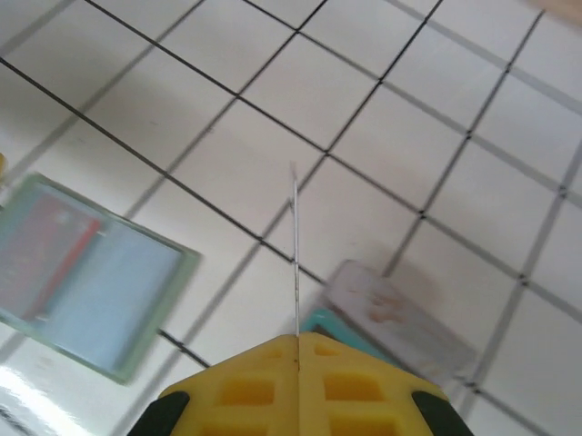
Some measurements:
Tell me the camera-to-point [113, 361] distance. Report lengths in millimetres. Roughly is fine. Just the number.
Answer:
255
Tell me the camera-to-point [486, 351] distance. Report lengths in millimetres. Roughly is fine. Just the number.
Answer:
280
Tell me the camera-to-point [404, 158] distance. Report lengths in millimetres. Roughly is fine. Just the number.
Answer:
327
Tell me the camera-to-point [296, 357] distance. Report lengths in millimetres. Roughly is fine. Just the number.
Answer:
76
